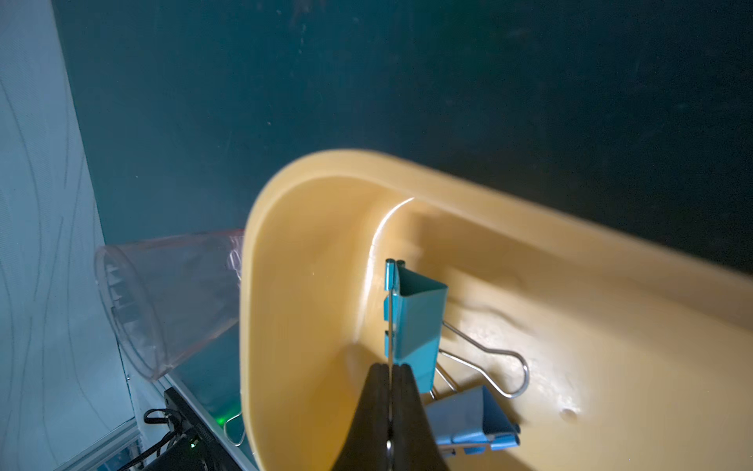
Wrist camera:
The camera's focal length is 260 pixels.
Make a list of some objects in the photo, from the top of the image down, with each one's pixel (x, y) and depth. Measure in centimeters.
- blue binder clip: [399, 303], 10.4 cm
- blue binder clip: [471, 420], 11.7 cm

